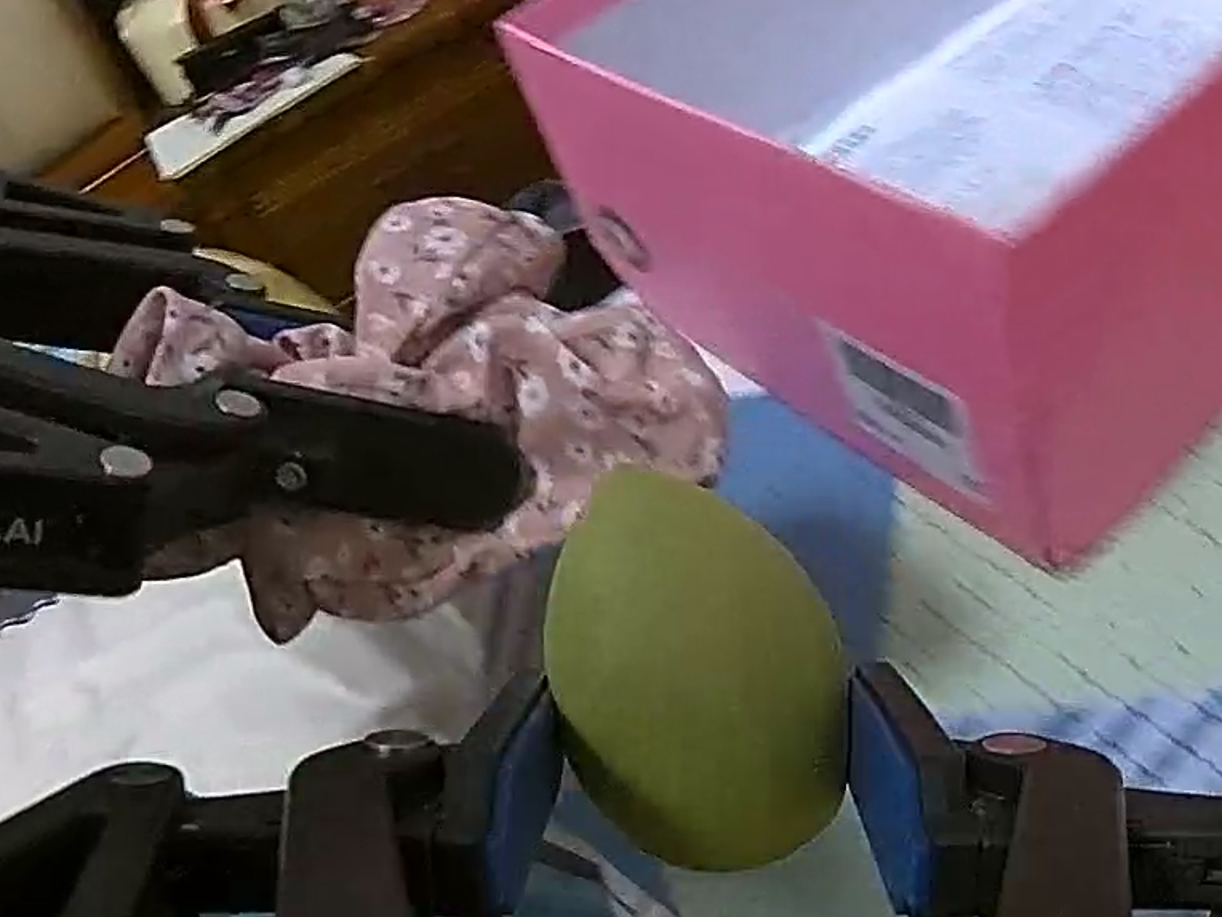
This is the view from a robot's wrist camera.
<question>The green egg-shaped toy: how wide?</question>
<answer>~35 millimetres</answer>
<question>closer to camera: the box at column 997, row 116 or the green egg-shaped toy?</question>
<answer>the green egg-shaped toy</answer>
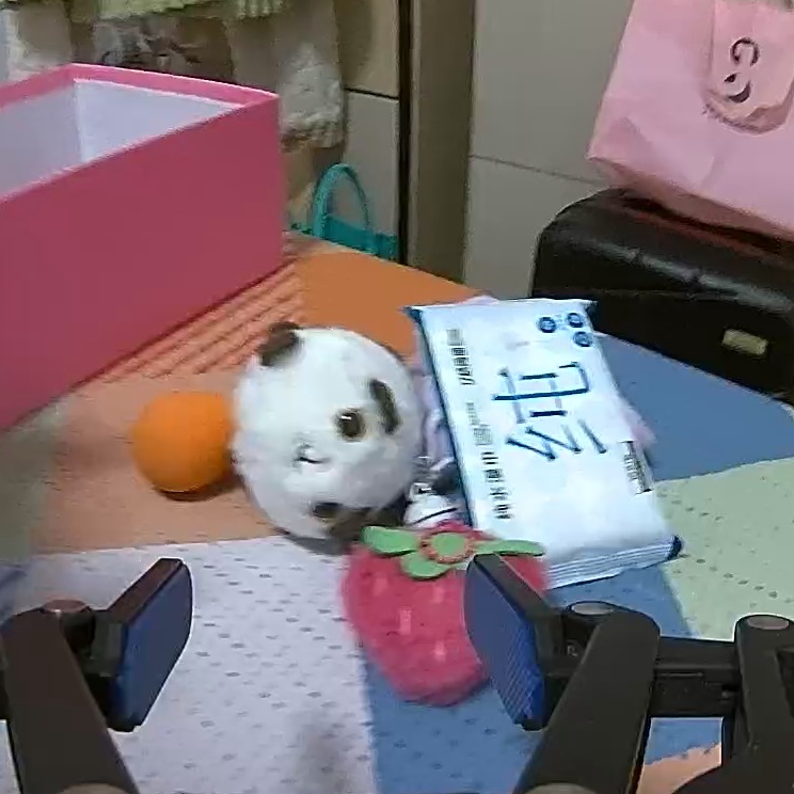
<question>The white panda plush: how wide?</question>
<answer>~68 millimetres</answer>
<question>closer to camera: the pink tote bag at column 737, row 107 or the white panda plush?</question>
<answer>the white panda plush</answer>
